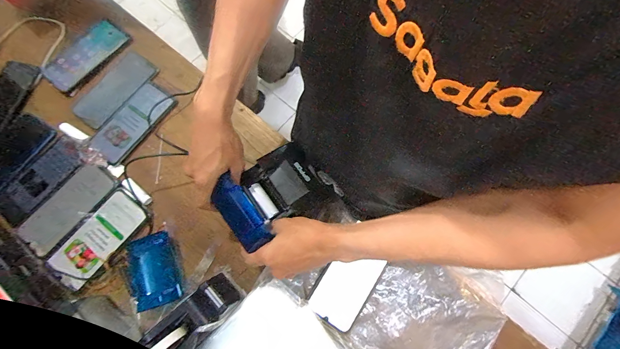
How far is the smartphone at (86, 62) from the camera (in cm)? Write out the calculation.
Opposite edges: (53, 85), (117, 26)
Actual size across the line of sight: about 17.6 cm
Apparent size = sqrt((117 - 53)^2 + (85 - 26)^2) = 87 px
Focal length: about 290 px
Depth = focal length * actual size / apparent size = 290 * 17.6 / 87 = 58.7 cm
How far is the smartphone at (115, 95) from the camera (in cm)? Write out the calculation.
Opposite edges: (81, 119), (146, 59)
Actual size across the line of sight: about 17.3 cm
Apparent size = sqrt((146 - 81)^2 + (119 - 59)^2) = 88 px
Depth = focal length * actual size / apparent size = 290 * 17.3 / 88 = 57.0 cm
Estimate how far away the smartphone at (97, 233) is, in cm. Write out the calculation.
Opposite edges: (135, 199), (62, 273)
Actual size across the line of sight: about 17.4 cm
Apparent size = sqrt((135 - 62)^2 + (273 - 199)^2) = 104 px
Depth = focal length * actual size / apparent size = 290 * 17.4 / 104 = 48.5 cm
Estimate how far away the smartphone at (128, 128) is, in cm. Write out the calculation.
Opposite edges: (163, 90), (102, 155)
Actual size across the line of sight: about 16.4 cm
Apparent size = sqrt((163 - 102)^2 + (155 - 90)^2) = 89 px
Depth = focal length * actual size / apparent size = 290 * 16.4 / 89 = 53.4 cm
